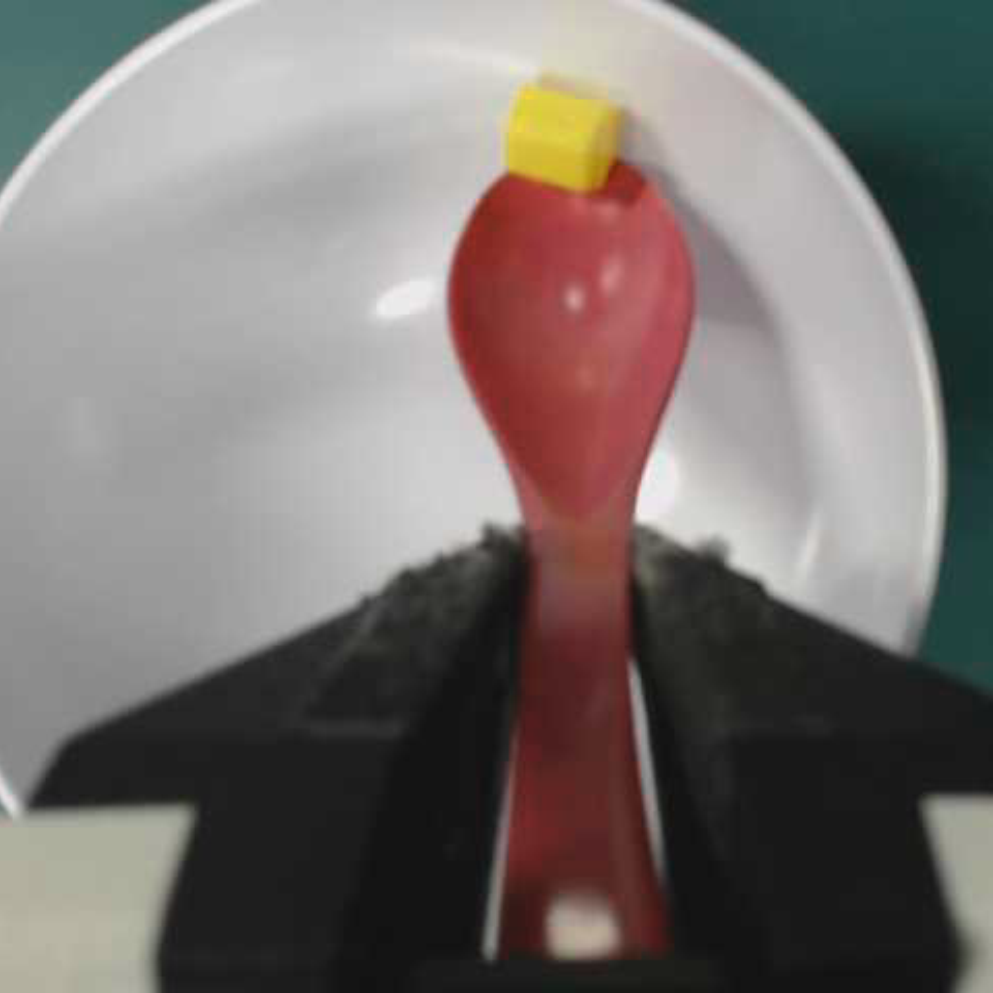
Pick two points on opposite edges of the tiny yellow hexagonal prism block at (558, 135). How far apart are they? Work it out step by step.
Physical size: about 1.6 cm
Endpoints: (508, 124), (619, 150)
Size in pixels = sqrt((619 - 508)^2 + (150 - 124)^2) = 114 px
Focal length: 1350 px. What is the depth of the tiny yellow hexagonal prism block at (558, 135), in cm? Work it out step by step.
Distance from the camera = focal length * physical size / size in pixels = 1350 * 1.6 / 114 = 18.9 cm
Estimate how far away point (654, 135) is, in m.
0.21
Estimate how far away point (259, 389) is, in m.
0.24
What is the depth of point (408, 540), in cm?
25.0
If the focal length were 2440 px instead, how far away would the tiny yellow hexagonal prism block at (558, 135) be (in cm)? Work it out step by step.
Distance from the camera = focal length * physical size / size in pixels = 2440 * 1.6 / 114 = 34.2 cm
